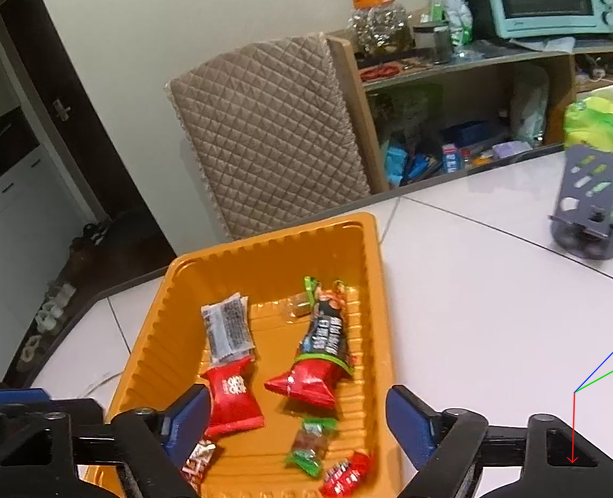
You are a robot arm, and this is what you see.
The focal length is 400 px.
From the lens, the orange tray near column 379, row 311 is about 26.7 cm away.
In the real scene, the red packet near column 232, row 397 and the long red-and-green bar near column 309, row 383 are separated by 6.9 cm, point to point.
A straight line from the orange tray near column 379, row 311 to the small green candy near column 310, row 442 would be 10.2 cm long.
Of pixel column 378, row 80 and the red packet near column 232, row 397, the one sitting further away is pixel column 378, row 80.
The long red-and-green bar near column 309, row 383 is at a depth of 27.0 cm.
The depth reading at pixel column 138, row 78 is 111.0 cm.
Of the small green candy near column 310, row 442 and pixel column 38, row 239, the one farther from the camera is pixel column 38, row 239.
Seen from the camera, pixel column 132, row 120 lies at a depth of 118.6 cm.
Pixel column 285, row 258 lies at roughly 39.3 cm from the camera.
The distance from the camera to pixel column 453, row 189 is 48.4 cm.
